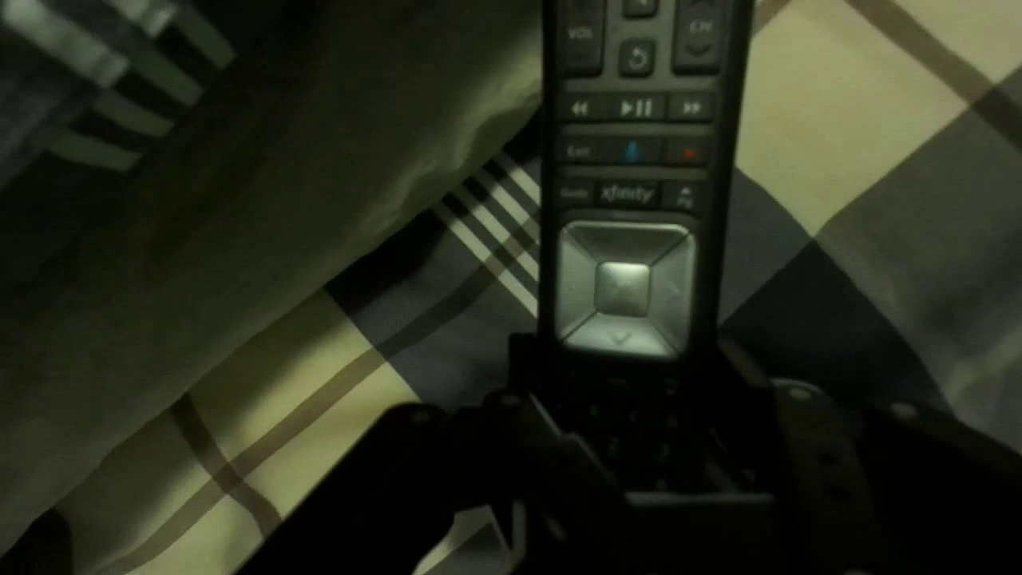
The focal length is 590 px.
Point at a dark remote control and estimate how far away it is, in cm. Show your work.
Position in the image: (643, 57)
Opposite edges: (542, 223), (725, 226)
Span in pixels = √((725 − 542)² + (226 − 223)²) = 183 px
Actual span ≈ 4.5 cm
Distance = focal length × actual span / span in pixels = 590 × 4.5 / 183 = 14.5 cm
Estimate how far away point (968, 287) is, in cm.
20.7
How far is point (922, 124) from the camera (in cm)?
20.8
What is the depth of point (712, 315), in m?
0.147
